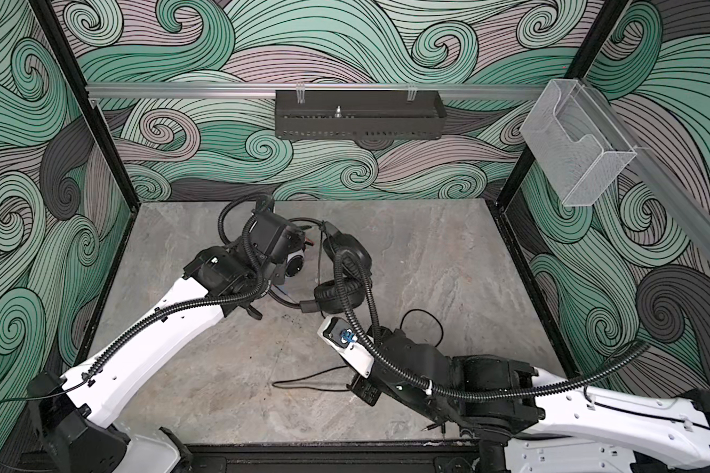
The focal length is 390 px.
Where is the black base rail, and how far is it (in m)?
(331, 465), 0.769 m
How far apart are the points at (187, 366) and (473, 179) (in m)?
1.01
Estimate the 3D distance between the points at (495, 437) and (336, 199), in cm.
94.4
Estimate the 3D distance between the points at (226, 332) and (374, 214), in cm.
58.0
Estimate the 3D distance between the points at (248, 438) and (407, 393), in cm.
49.4
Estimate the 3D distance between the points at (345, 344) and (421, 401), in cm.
15.9
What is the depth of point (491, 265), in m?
1.10
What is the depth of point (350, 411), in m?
0.84
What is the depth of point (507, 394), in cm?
42.7
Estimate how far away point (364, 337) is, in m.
0.41
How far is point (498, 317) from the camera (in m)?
0.99
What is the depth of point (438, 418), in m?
0.47
